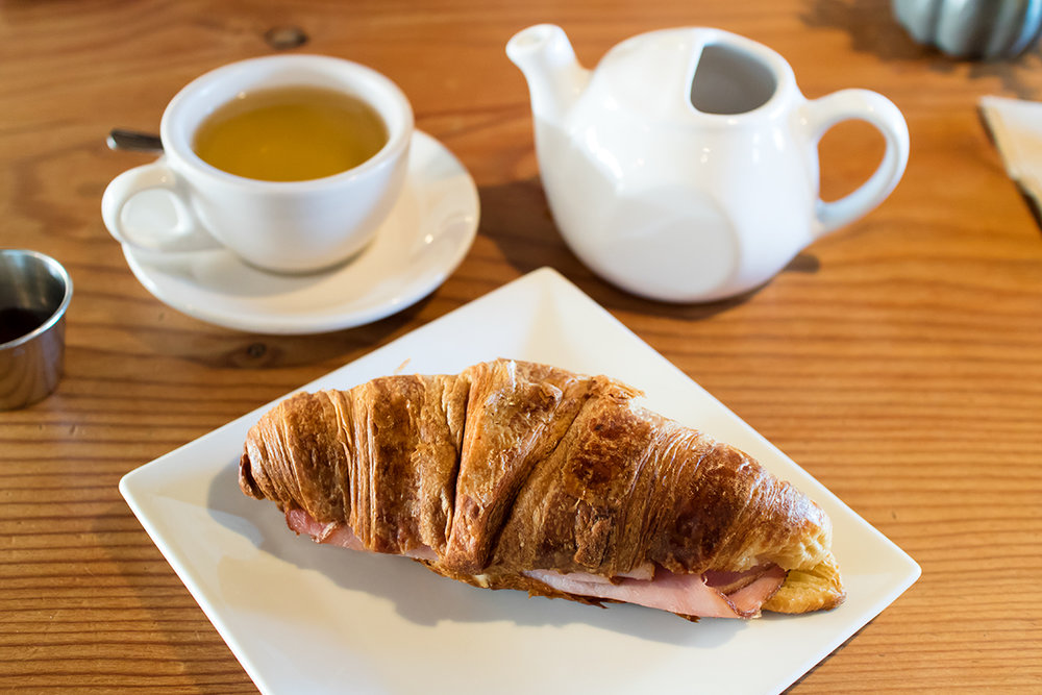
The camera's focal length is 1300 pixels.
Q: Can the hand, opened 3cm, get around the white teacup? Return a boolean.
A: False
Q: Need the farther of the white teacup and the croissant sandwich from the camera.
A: The white teacup
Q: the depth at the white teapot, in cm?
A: Roughly 46.6cm
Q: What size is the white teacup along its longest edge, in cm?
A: Roughly 11.7cm
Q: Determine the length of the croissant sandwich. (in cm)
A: Roughly 18.5cm
